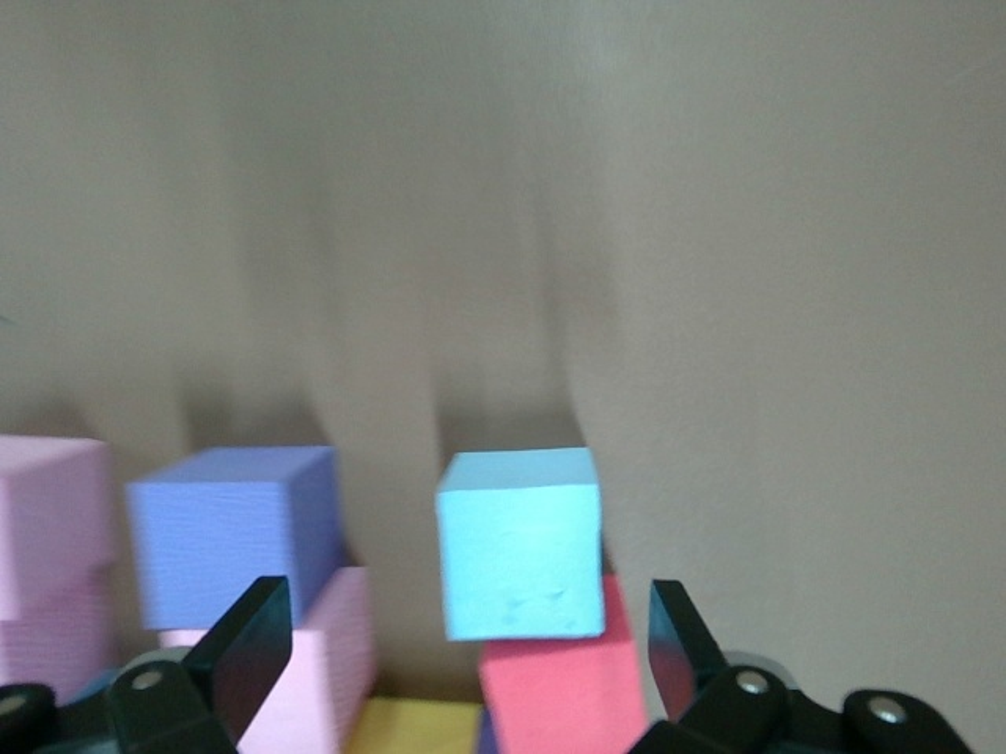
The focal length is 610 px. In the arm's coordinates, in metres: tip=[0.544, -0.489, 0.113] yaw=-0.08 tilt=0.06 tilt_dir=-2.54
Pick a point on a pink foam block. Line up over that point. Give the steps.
Pink foam block: pixel (560, 695)
Going straight down, the gripper lands at: (489, 528)
Offset right in the image ≈ 0.025 m
Offset up in the image ≈ -0.066 m
Image right, in the arm's axes = (cos(yaw), sin(yaw)) = (cos(-0.08), sin(-0.08)) = (0.997, -0.080)
Image up, in the arm's axes = (-sin(yaw), cos(yaw)) = (0.080, 0.997)
Move = offset right * image right + offset up * image up = 0.025 * (0.997, -0.080) + (-0.066) * (0.080, 0.997) = (0.020, -0.068) m
New position = tip + move = (0.544, -0.489) + (0.020, -0.068) = (0.564, -0.557) m
Length of the move = sqrt(0.020^2 + (-0.068)^2) = 0.071 m
Lined up to begin with (within 0.02 m)? 0.071 >= 0.02, so no
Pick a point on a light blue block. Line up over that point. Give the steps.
Light blue block: pixel (519, 511)
Going straight down, the gripper lands at: (489, 528)
Offset right in the image ≈ 0.012 m
Offset up in the image ≈ 0.006 m
Image right, in the arm's axes = (cos(yaw), sin(yaw)) = (cos(-0.08), sin(-0.08)) = (0.997, -0.080)
Image up, in the arm's axes = (-sin(yaw), cos(yaw)) = (0.080, 0.997)
Move = offset right * image right + offset up * image up = 0.012 * (0.997, -0.080) + 0.006 * (0.080, 0.997) = (0.012, 0.005) m
New position = tip + move = (0.544, -0.489) + (0.012, 0.005) = (0.556, -0.484) m
Length of the move = sqrt(0.012^2 + 0.005^2) = 0.013 m
Lined up to begin with (within 0.02 m)? 0.013 < 0.02, so yes
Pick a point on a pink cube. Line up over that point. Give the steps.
Pink cube: pixel (54, 478)
Going straight down, the gripper lands at: (489, 528)
Offset right in the image ≈ -0.195 m
Offset up in the image ≈ 0.010 m
Image right, in the arm's axes = (cos(yaw), sin(yaw)) = (cos(-0.08), sin(-0.08)) = (0.997, -0.080)
Image up, in the arm's axes = (-sin(yaw), cos(yaw)) = (0.080, 0.997)
Move = offset right * image right + offset up * image up = -0.195 * (0.997, -0.080) + 0.010 * (0.080, 0.997) = (-0.194, 0.026) m
New position = tip + move = (0.544, -0.489) + (-0.194, 0.026) = (0.350, -0.463) m
Length of the move = sqrt((-0.194)^2 + 0.026^2) = 0.196 m
Lined up to begin with (within 0.02 m)? 0.196 >= 0.02, so no
